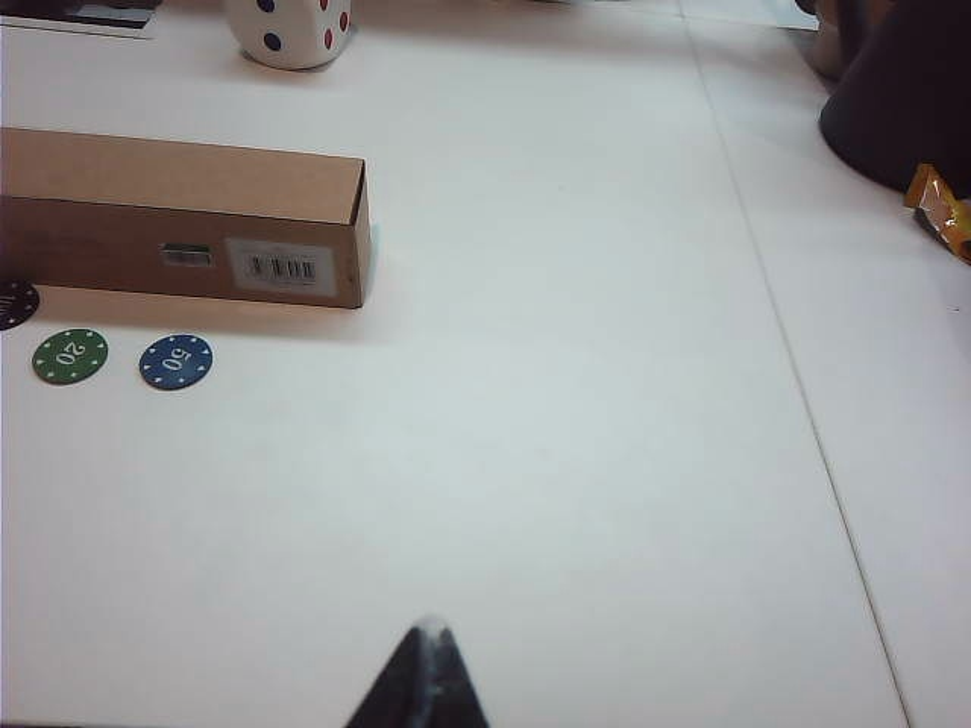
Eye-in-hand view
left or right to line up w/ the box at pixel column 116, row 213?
Left

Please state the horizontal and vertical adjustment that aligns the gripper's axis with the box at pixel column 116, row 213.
Left by 8.1 inches, then down by 1.9 inches

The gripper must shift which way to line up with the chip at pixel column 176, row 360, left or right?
Left

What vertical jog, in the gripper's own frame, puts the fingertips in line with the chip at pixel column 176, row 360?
Down by 4.9 inches

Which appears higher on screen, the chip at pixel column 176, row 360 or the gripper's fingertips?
The chip at pixel column 176, row 360

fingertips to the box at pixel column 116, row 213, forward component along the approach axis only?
11.8 inches

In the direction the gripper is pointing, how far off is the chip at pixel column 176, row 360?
10.6 inches

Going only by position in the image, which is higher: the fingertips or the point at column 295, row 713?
The fingertips

